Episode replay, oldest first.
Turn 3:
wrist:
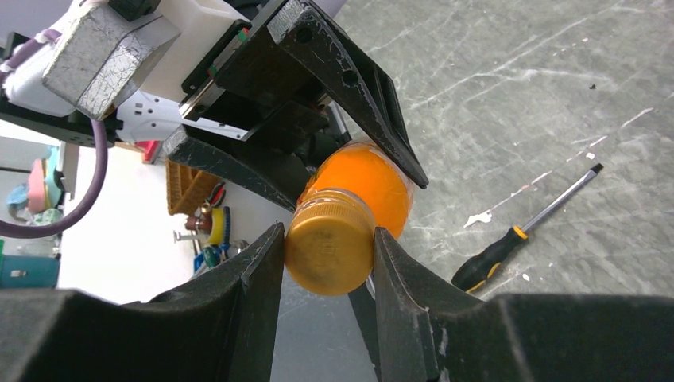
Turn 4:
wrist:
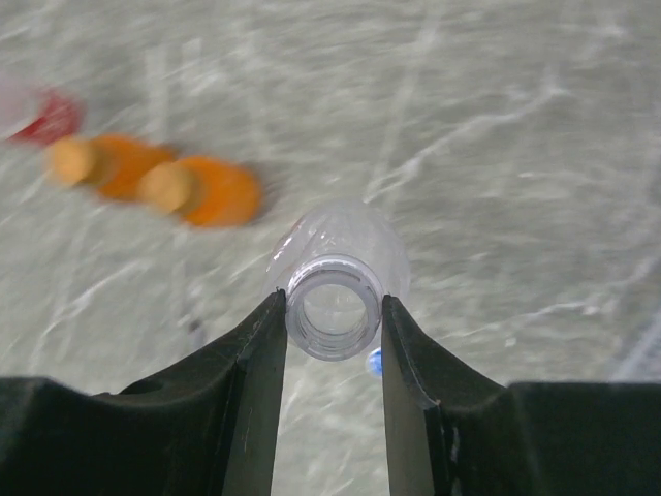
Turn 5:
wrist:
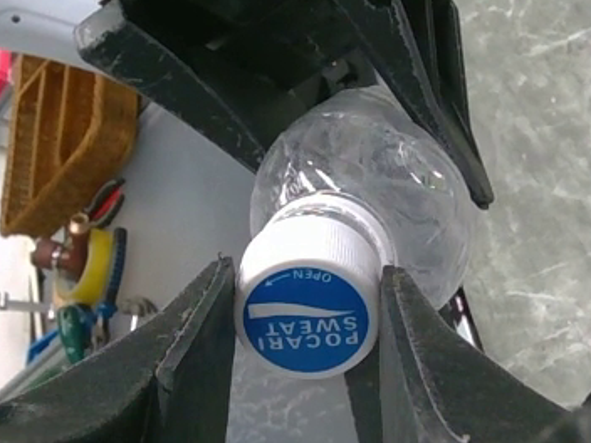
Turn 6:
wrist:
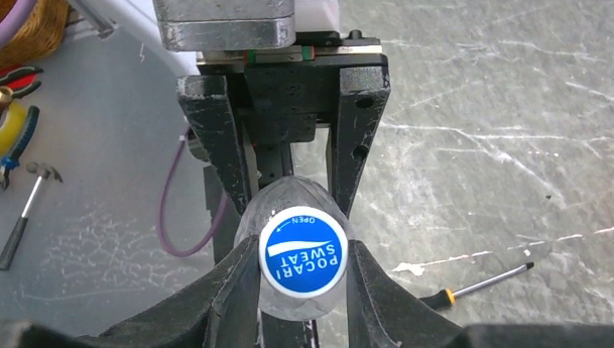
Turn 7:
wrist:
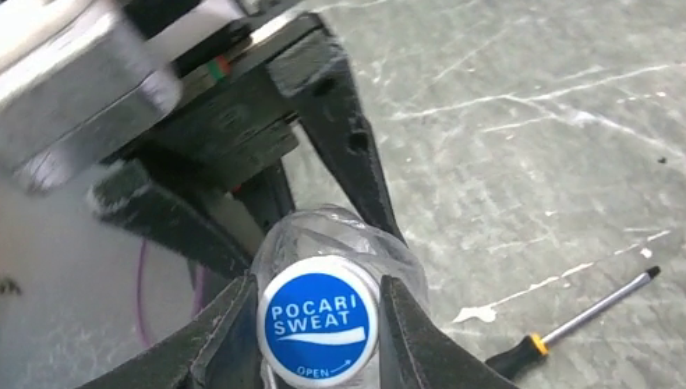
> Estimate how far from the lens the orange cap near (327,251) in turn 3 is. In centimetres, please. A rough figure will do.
14 cm
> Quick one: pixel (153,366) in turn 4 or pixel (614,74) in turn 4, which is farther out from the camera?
pixel (153,366) in turn 4
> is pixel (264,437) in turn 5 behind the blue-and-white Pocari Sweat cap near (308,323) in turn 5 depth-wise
no
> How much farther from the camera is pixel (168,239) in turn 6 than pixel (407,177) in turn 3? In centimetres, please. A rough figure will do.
40 cm
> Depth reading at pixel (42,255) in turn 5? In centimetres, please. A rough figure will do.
92 cm
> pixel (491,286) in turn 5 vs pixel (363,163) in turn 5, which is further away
pixel (491,286) in turn 5
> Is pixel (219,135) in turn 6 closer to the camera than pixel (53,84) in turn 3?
no
